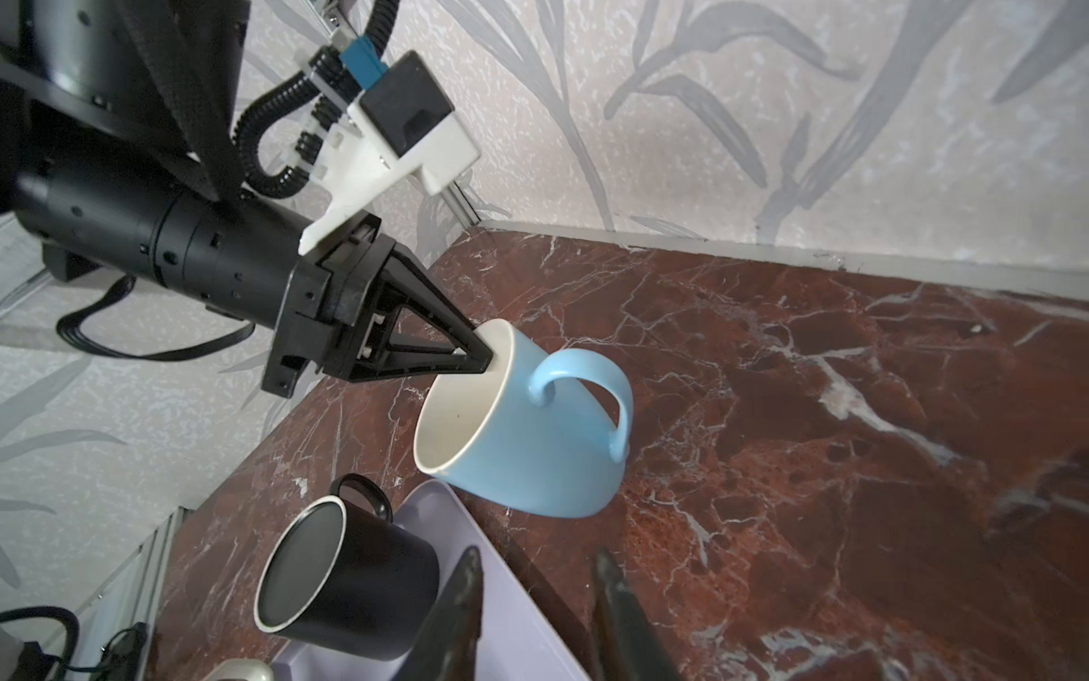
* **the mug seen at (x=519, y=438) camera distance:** 17 centimetres
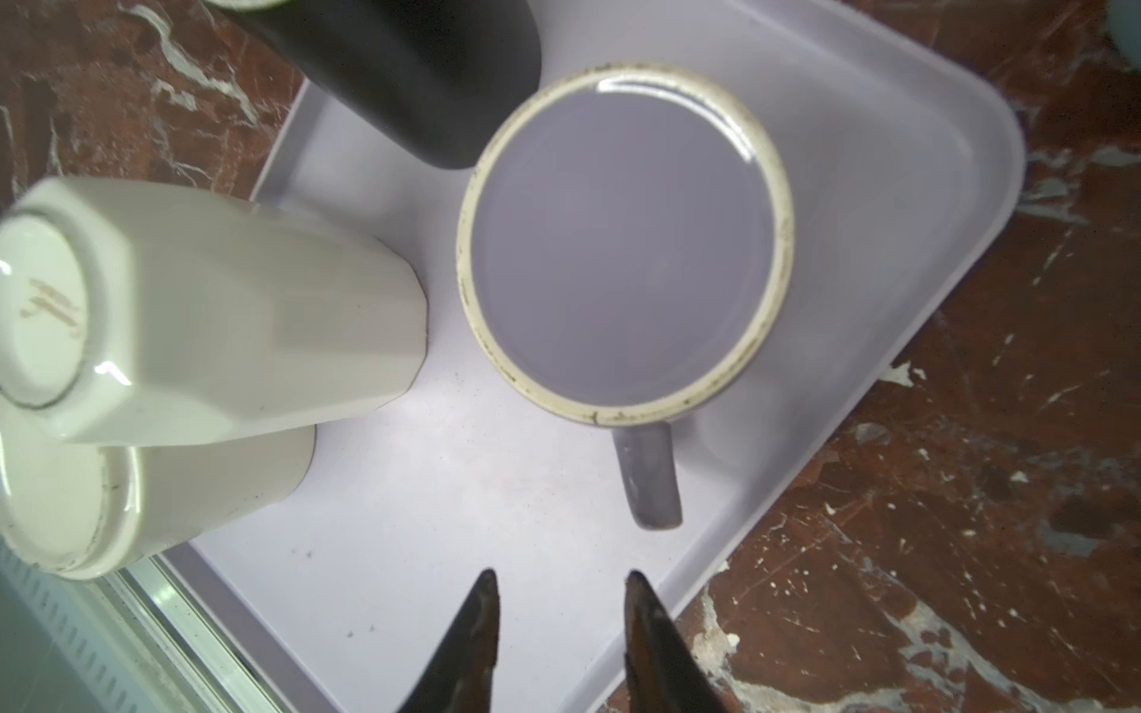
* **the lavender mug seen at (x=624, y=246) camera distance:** 9 centimetres
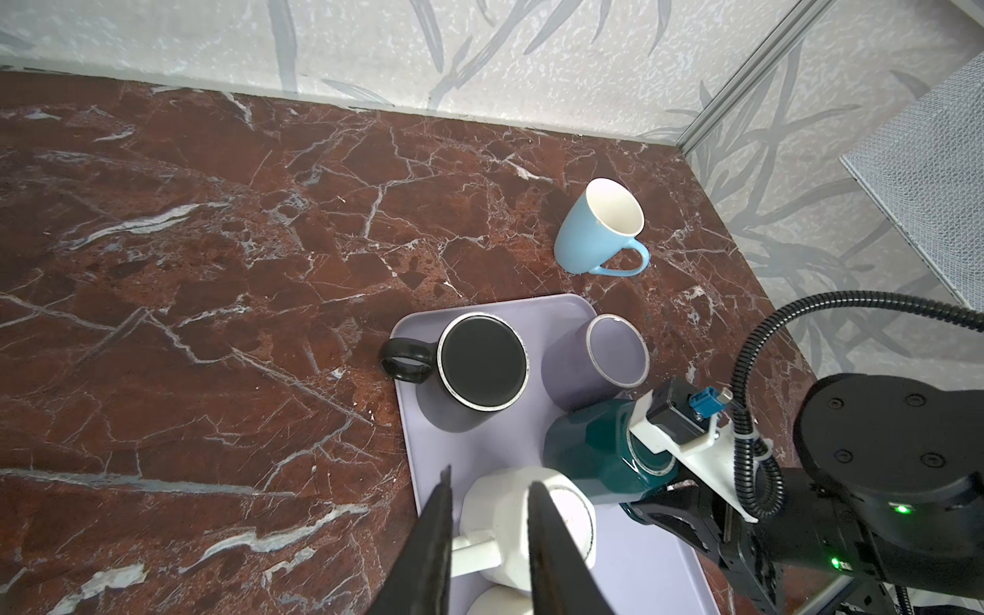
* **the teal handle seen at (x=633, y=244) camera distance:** 42 centimetres
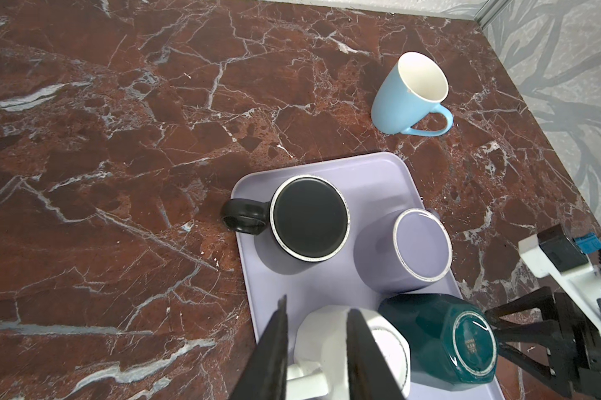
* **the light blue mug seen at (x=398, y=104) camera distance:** 41 centimetres
